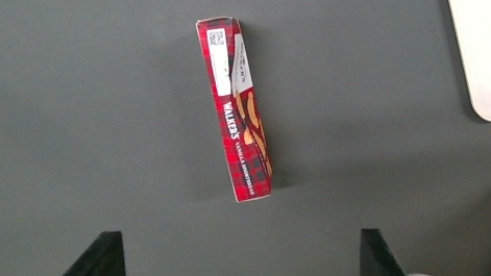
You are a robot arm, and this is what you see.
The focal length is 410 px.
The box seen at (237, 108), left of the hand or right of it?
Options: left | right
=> left
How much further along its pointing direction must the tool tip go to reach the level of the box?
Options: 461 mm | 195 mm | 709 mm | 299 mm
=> 299 mm
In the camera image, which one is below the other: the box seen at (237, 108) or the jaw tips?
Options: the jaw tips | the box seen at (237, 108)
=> the jaw tips
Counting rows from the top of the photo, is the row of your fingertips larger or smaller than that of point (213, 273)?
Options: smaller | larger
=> smaller
